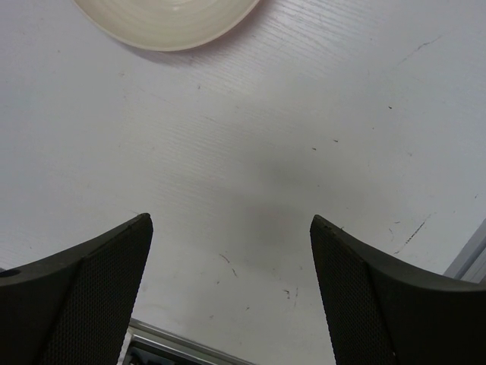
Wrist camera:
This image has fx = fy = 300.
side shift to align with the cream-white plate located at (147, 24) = Left 8.2 cm.
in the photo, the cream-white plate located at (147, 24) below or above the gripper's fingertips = Above.
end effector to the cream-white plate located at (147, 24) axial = 20.1 cm.
